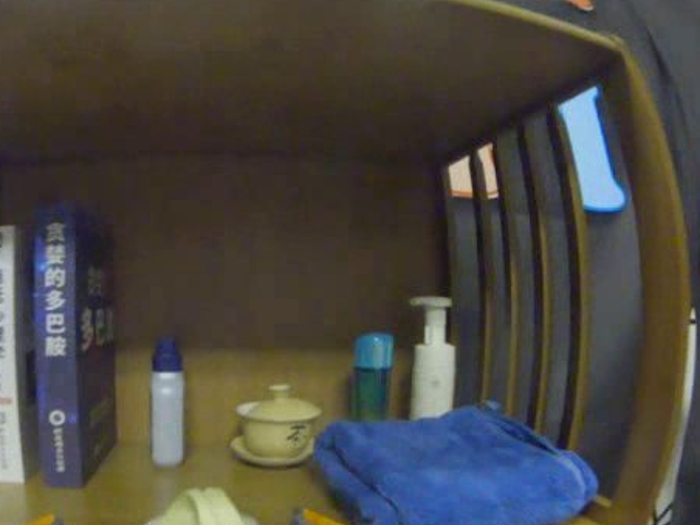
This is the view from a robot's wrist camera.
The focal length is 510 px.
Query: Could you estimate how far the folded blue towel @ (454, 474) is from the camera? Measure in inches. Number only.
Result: 11.4
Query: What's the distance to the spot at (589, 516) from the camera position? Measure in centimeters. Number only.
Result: 29.8
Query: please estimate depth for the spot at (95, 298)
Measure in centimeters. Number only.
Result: 40.0
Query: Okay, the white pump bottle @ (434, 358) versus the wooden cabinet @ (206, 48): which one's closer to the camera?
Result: wooden cabinet
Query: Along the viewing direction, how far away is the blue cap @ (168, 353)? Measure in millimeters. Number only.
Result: 420
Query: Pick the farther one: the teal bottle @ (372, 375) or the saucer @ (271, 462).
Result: teal bottle
